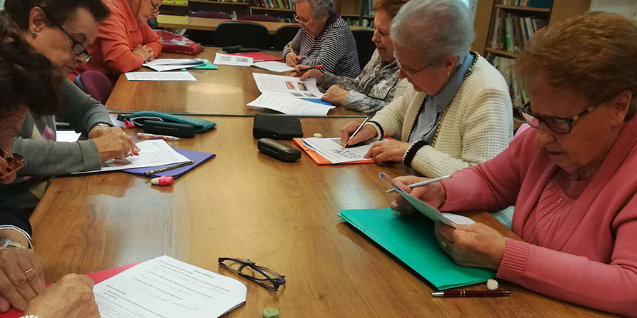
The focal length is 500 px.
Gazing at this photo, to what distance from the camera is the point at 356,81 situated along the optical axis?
3.08 meters

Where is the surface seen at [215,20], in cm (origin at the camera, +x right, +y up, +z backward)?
(-102, 137, -489)

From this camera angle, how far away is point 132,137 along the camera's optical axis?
5.93 ft

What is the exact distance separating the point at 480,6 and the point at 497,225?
4.19 metres

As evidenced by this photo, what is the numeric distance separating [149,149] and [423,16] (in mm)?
1011

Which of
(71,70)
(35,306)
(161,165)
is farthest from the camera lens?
(71,70)

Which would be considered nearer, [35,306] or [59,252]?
[35,306]

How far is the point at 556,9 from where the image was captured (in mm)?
4061

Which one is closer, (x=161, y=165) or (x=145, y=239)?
(x=145, y=239)

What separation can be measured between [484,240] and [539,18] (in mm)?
3997

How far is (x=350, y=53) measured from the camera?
3.58 m

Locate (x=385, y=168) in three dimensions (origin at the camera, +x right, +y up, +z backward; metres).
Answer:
(0.23, -0.03, -1.70)

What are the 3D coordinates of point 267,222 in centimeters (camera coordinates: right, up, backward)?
(-13, -16, -123)

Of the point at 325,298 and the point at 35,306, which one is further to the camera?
the point at 325,298

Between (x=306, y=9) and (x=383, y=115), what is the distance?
1.67 meters

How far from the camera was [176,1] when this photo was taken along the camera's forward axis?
20.8ft

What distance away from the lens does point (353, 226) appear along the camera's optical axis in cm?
124

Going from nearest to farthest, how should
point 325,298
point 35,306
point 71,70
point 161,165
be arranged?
point 35,306 < point 325,298 < point 161,165 < point 71,70

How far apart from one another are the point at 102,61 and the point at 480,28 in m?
3.58

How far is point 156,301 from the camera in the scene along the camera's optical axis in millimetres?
888

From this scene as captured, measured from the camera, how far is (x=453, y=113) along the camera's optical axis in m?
1.76

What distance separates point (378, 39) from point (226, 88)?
32.9 inches

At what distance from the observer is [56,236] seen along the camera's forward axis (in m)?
1.09
